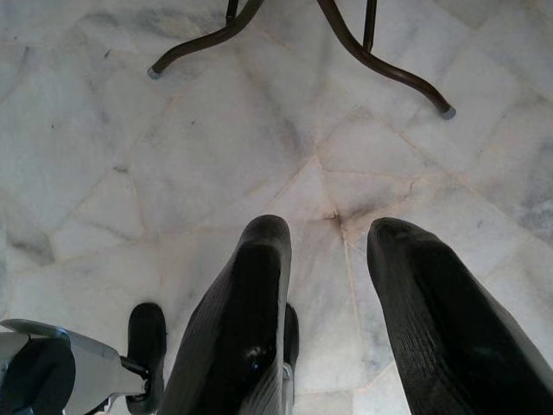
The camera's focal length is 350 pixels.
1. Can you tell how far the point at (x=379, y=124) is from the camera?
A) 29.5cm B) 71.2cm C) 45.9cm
B
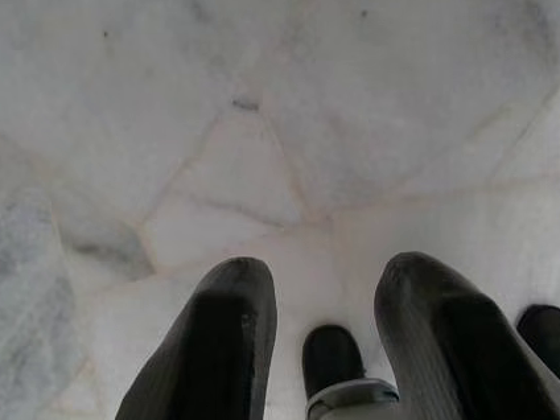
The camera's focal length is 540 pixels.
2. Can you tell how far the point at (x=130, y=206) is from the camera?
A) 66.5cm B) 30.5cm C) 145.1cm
A
